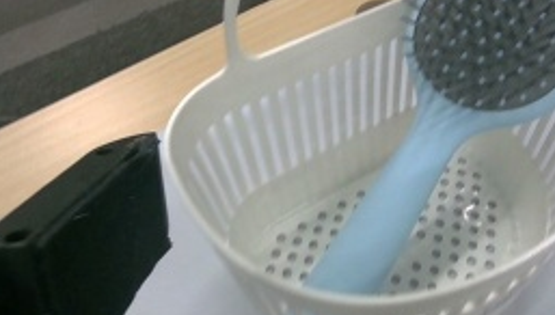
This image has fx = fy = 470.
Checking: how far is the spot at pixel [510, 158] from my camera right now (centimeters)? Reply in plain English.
The distance from the camera to the spot at pixel [510, 158] is 22.9 centimeters.
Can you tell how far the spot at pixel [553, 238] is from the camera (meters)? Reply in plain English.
The distance between the lens and the spot at pixel [553, 238] is 0.122 meters.
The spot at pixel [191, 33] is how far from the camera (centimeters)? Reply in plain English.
The spot at pixel [191, 33] sits 149.8 centimeters from the camera.
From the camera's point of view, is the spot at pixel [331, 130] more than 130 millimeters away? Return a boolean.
True
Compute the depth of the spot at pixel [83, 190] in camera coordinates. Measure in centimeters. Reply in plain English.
The z-distance from the camera to the spot at pixel [83, 190] is 7.5 centimeters.
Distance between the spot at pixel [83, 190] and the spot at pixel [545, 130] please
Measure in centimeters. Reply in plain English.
From the spot at pixel [83, 190] to the spot at pixel [545, 130] it is 19.3 centimeters.
